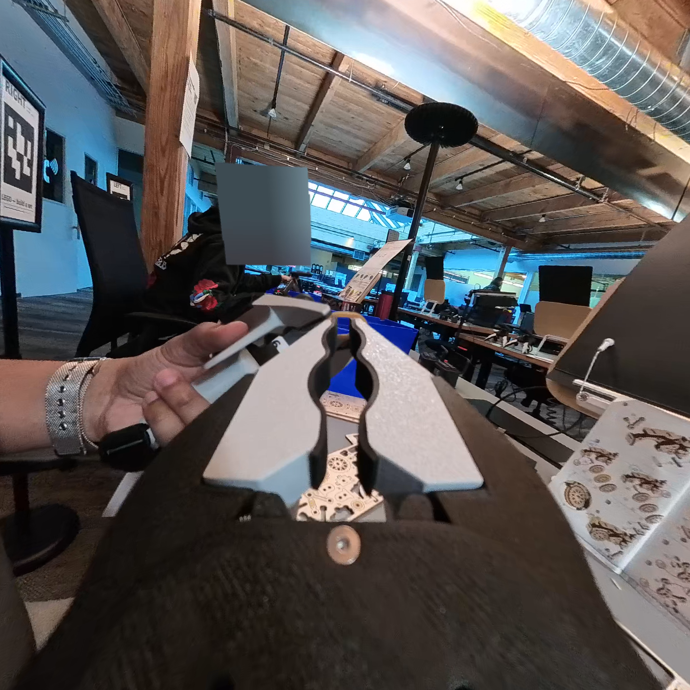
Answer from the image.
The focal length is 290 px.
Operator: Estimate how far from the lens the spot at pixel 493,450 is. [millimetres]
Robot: 71 millimetres, roughly.
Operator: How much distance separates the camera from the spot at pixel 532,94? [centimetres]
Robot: About 232.5 centimetres from the camera.
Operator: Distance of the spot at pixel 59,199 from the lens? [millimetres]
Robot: The depth is 3715 millimetres.
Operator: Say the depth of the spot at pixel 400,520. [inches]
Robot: It's about 2.2 inches away.
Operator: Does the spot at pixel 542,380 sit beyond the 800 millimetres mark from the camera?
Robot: Yes
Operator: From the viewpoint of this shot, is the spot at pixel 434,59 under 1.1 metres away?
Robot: No
